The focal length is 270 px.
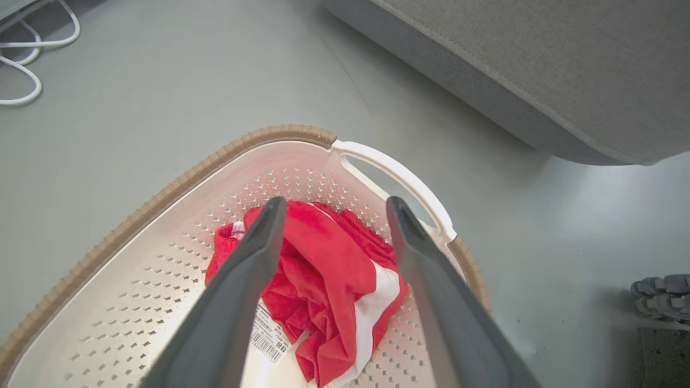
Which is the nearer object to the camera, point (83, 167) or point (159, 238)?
point (159, 238)

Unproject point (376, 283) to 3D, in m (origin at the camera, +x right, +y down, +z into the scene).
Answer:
(0.025, 0.081, 0.218)

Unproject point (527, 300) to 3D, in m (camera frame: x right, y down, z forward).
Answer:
(0.235, 0.149, 0.334)

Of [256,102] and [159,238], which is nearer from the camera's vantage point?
[159,238]

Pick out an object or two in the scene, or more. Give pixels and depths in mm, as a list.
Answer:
- paper label (269, 331): 285 mm

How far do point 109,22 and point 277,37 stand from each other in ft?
0.93

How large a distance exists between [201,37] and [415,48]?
13.65 inches

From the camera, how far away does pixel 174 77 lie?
39.5 cm

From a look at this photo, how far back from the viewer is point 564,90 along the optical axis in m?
0.26

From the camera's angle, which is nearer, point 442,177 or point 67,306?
point 67,306

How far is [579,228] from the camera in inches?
14.89

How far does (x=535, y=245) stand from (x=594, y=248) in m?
0.10

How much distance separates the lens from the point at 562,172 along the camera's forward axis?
0.41 m

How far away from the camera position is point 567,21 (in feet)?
0.72

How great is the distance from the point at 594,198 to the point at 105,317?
62.5cm

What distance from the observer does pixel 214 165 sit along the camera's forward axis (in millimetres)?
209

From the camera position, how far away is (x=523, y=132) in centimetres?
34.1

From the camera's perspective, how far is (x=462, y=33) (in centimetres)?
28.5
